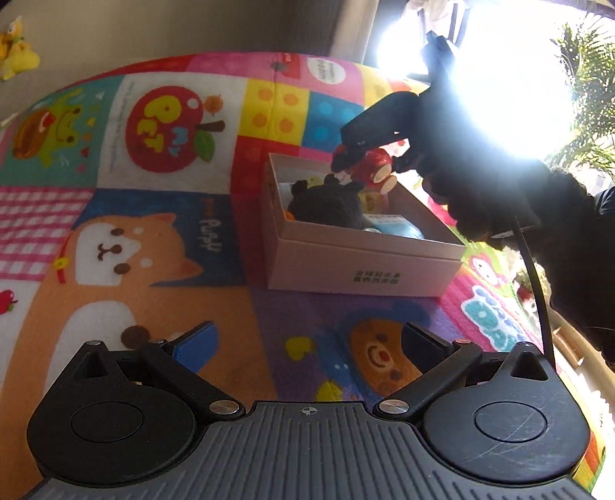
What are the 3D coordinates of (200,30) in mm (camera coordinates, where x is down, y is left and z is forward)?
(-902, 434, 840)

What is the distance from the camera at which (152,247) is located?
10.00 inches

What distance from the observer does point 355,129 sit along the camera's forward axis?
9.70 inches

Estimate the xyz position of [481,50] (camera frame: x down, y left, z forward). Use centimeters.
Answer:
(-187.4, -159.4, 178.5)

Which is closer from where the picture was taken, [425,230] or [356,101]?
[425,230]

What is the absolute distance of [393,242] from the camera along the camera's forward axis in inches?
9.58

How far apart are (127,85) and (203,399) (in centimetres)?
44.9

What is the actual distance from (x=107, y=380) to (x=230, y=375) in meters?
0.12

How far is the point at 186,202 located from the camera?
0.34m

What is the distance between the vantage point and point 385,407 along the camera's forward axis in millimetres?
61

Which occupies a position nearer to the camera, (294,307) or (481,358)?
(481,358)

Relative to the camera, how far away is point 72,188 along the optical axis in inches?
11.56

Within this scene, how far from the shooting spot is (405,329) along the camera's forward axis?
131mm

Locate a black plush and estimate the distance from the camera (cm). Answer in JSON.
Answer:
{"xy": [327, 204], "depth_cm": 26.6}

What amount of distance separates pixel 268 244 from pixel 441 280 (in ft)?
0.61

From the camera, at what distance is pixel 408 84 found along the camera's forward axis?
491 millimetres

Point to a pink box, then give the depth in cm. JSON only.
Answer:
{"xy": [358, 265], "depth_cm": 24.9}

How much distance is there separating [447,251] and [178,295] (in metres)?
0.25

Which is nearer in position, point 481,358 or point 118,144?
point 481,358
